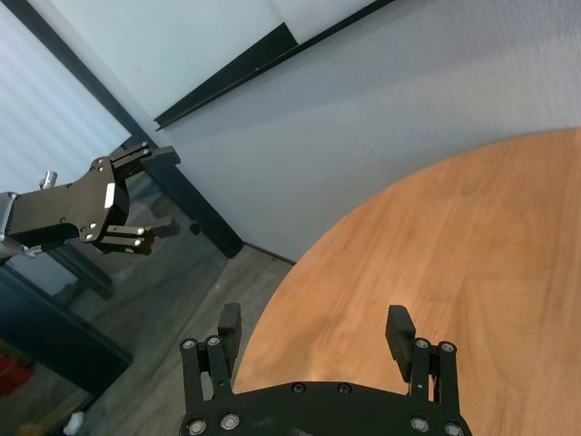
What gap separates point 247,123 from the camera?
1.103 metres

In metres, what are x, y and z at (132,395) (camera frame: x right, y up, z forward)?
(-0.942, -1.049, 2.122)

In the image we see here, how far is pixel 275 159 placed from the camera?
1.159 m

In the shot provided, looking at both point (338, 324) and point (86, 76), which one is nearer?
point (338, 324)

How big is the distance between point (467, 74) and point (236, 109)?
2.398 ft

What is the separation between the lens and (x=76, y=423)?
2197 mm

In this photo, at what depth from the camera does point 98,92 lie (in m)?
1.934

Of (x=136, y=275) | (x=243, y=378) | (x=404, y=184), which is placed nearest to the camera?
(x=243, y=378)

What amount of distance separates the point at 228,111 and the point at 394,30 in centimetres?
70.8

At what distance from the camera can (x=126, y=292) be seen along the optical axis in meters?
3.322

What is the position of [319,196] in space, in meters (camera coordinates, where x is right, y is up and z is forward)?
(0.090, 0.074, 1.132)

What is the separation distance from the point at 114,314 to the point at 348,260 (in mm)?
3328

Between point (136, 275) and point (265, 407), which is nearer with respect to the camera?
point (265, 407)

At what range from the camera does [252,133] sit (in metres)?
1.128

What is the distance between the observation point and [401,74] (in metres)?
0.568

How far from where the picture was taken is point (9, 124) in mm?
1747

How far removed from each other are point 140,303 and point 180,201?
128.8cm

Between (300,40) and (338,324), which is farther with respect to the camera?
(300,40)

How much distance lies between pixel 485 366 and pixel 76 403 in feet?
9.201

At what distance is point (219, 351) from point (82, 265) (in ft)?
10.627

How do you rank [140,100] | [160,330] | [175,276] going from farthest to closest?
[175,276] → [160,330] → [140,100]

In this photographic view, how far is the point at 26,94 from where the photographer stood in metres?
1.777

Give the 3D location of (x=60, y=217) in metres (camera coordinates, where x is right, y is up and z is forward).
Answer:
(-0.203, 0.002, 0.313)
